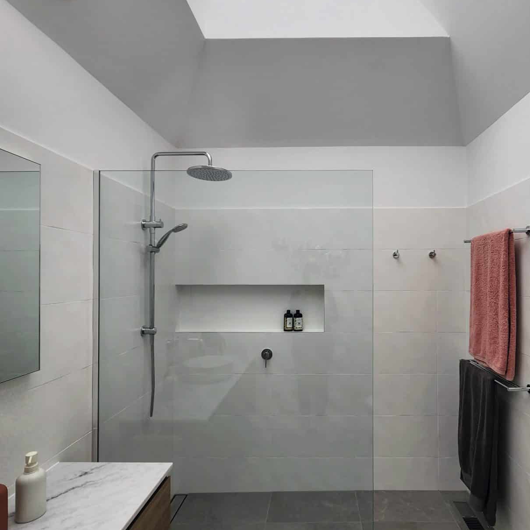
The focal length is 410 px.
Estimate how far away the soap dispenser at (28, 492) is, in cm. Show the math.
Edges: (31, 451), (30, 522)
Actual size ≈ 19.7 cm
Size in the image = √((31 - 30)² + (522 - 451)²) = 71 px
Depth = focal length · actual size / size in the image = 410 · 19.7 / 71 = 113.8 cm
